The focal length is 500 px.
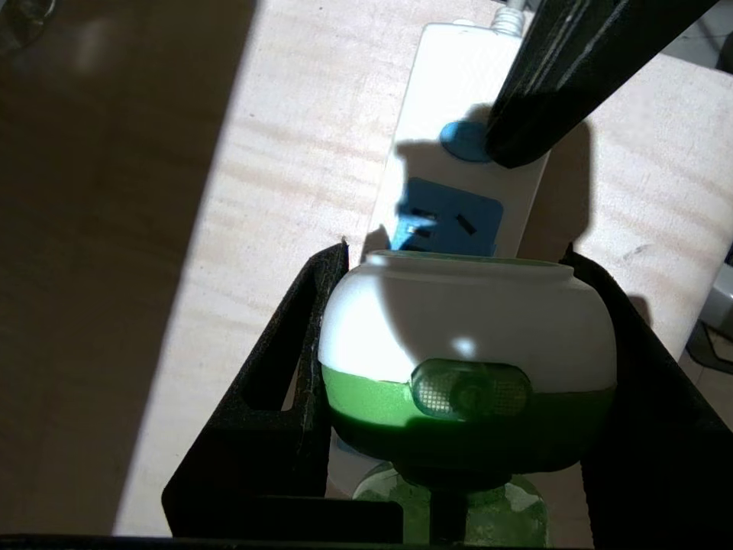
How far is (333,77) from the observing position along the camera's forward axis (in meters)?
0.198

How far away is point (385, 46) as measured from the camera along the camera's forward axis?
7.56 inches

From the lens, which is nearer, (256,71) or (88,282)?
(256,71)

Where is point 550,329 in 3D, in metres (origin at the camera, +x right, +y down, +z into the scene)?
(0.030, 0.009, 0.078)

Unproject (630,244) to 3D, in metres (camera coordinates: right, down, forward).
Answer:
(0.101, -0.012, 0.180)

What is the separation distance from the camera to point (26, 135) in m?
0.234

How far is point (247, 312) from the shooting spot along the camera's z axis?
21.7 centimetres

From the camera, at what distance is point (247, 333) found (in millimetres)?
218

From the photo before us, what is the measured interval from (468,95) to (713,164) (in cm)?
10.3

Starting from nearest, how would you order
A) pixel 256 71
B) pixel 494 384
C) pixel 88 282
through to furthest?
pixel 494 384, pixel 256 71, pixel 88 282

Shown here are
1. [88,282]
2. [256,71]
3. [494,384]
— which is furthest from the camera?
[88,282]

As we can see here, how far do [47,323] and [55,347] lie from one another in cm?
1.2

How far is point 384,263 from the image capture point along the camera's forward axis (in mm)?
90

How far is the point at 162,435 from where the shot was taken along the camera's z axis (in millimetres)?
233

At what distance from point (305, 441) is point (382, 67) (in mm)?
158

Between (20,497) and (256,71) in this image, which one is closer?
(256,71)

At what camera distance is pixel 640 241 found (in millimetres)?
179

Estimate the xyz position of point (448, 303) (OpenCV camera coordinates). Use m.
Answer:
(0.014, 0.005, 0.080)

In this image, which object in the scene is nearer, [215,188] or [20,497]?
[215,188]

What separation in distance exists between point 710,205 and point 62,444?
11.89 inches

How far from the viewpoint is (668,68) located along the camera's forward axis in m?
0.171

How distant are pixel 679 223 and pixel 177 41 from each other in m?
0.214

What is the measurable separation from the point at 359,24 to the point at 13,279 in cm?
19.5
